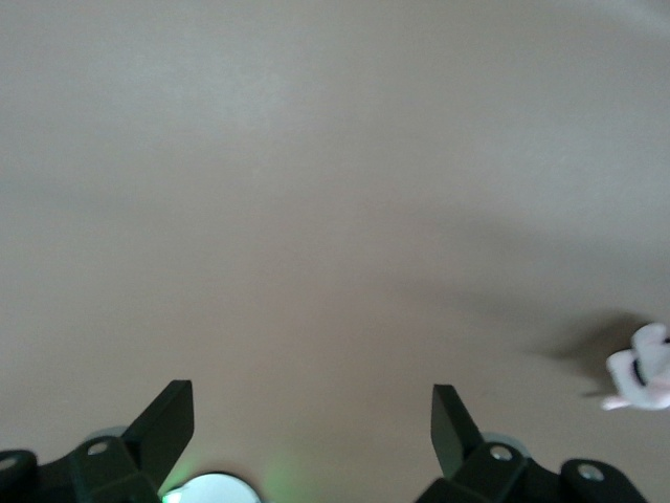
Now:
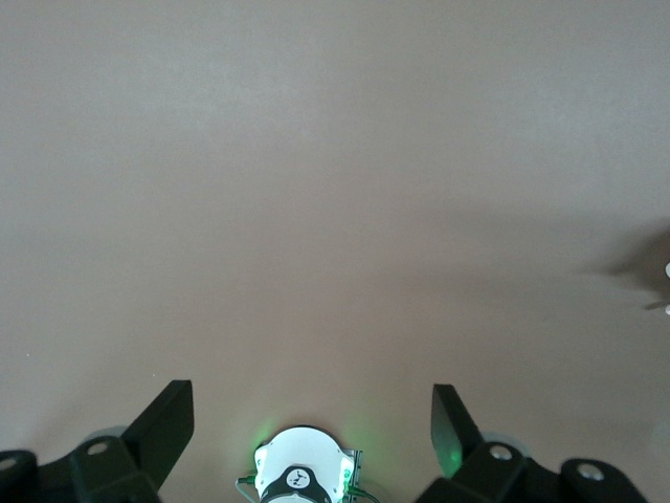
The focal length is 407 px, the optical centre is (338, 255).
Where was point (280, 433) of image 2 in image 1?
[195, 478]
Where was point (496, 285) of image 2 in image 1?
[438, 355]
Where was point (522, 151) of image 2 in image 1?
[480, 224]
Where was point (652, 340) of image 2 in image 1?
[587, 428]
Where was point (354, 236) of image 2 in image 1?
[296, 286]
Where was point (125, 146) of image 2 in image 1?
[59, 157]
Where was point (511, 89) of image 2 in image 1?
[475, 160]
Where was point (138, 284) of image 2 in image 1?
[60, 304]
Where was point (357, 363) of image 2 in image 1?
[285, 415]
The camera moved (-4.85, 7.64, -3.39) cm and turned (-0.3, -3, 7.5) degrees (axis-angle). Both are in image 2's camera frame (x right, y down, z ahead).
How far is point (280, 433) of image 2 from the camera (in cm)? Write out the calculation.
In image 1: (195, 478)
Lens distortion: small
With the camera's turn undone = (195, 478) rotated by (0.3, 3, -7.5) degrees = (248, 487)
Shift in y = 487 - 433 = 54 px
Pixels from centre = 487 - 255 = 232 px
Depth = (focal length · move down - pixels from centre · move ahead) / shift = (407 · 7.64 - 232 · (-3.39)) / 54 = (3109.48 - (-786.48)) / 54 = 3895.96 / 54 = 72.1 cm
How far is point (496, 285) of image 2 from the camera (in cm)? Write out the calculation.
In image 1: (438, 355)
Lens distortion: small
With the camera's turn undone = (438, 355) rotated by (0.3, 3, -7.5) degrees = (473, 339)
Shift in y = 339 - 285 = 54 px
Pixels from centre = 339 - 255 = 84 px
Depth = (focal length · move down - pixels from centre · move ahead) / shift = (407 · 7.64 - 84 · (-3.39)) / 54 = (3109.48 - (-284.76)) / 54 = 3394.24 / 54 = 62.9 cm
